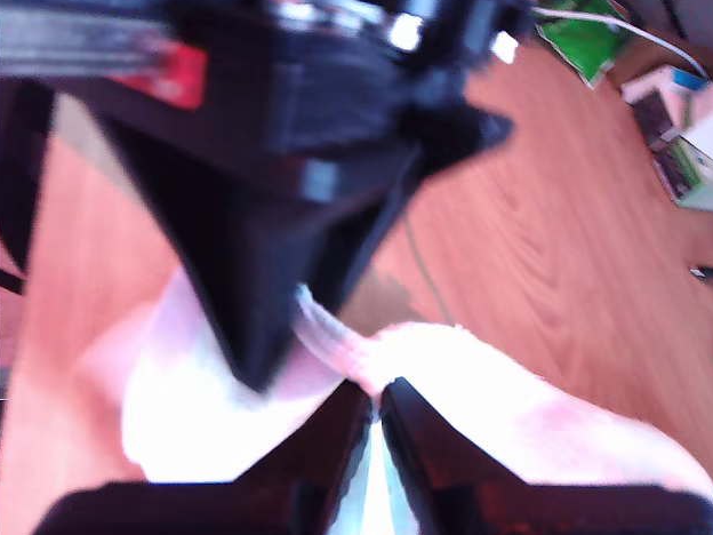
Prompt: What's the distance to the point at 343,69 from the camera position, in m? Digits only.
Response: 0.071

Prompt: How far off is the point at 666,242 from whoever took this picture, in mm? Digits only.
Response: 408

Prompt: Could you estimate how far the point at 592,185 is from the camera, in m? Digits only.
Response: 0.408

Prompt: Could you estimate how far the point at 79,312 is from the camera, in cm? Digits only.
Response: 21.5

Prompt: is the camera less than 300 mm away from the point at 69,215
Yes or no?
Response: Yes.

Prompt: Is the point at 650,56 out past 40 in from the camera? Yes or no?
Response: No.

